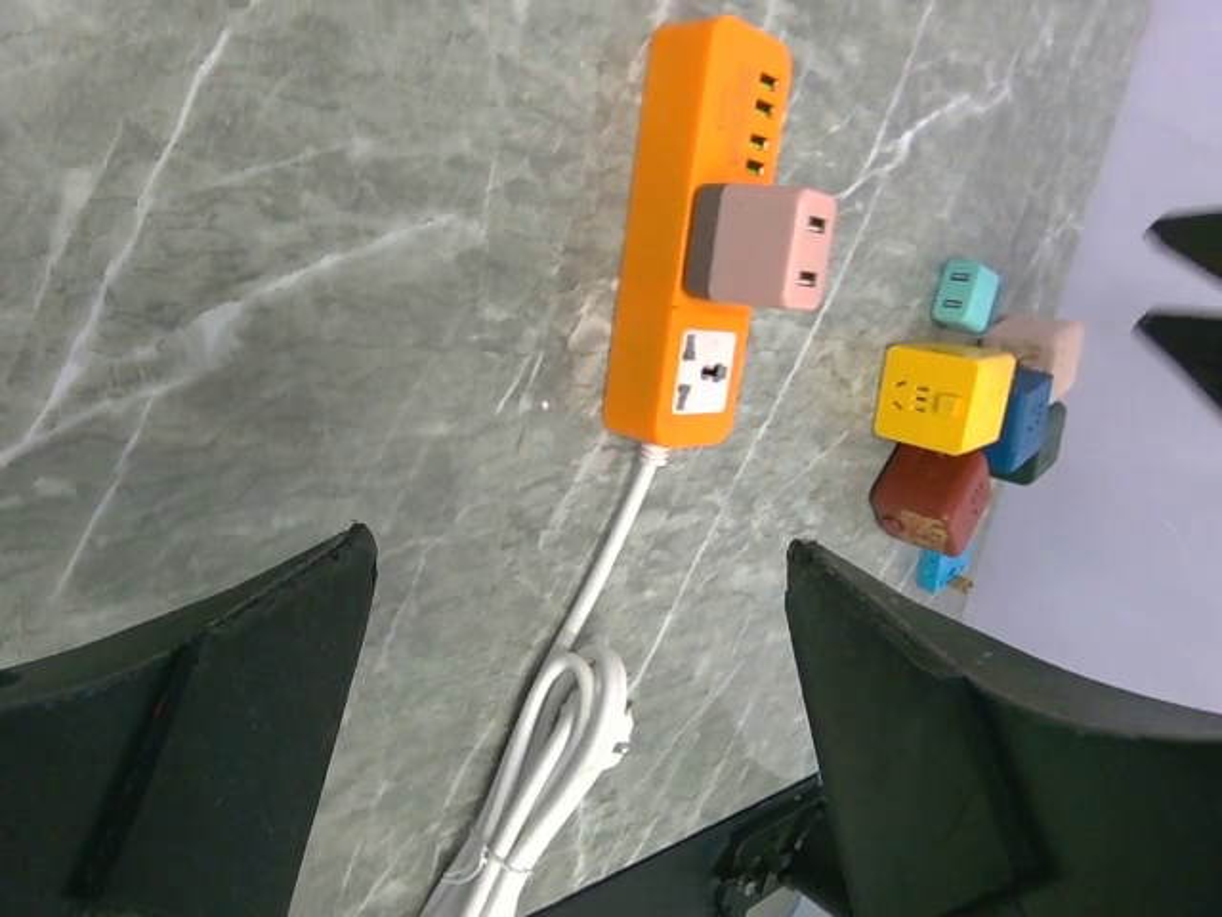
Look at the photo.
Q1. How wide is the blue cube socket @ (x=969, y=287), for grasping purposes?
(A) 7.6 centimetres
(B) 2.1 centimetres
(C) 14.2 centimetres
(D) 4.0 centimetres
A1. D

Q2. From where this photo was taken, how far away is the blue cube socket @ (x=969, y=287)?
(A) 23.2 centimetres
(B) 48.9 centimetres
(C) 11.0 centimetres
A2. B

